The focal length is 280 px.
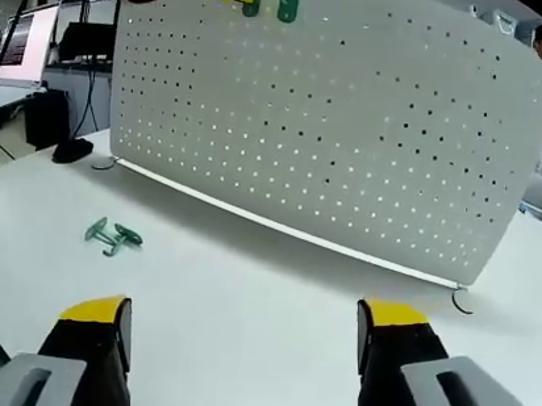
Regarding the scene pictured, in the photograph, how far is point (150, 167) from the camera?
1.550 ft

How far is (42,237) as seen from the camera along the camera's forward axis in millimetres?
273

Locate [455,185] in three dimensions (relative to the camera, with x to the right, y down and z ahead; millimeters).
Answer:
(249, -15, 314)

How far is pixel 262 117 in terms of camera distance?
365 millimetres

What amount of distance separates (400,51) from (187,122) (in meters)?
0.325

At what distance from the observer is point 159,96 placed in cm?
40.4

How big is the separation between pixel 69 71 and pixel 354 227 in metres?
2.684

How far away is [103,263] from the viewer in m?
0.280

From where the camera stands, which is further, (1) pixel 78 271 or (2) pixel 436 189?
(2) pixel 436 189

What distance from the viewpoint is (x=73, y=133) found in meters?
2.048

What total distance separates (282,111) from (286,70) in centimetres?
5.5

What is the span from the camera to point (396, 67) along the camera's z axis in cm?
28.1

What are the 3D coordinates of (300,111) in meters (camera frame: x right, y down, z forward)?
(0.040, -0.118, 0.345)

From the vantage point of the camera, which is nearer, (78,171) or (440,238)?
(440,238)

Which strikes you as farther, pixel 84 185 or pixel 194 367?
pixel 84 185

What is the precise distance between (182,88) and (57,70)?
8.514 ft

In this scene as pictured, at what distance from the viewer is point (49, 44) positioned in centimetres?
44.6
